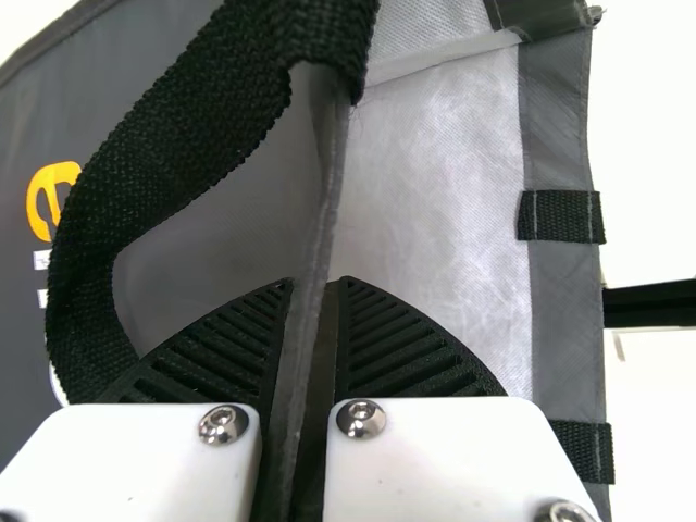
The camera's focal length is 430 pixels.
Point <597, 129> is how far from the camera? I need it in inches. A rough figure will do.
14 in
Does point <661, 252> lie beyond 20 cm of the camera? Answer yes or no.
yes
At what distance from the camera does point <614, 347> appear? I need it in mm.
371 mm
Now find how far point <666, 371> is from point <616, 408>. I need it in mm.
60 mm
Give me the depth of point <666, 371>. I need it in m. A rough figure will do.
0.35 m
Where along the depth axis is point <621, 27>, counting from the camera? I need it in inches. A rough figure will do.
15 in
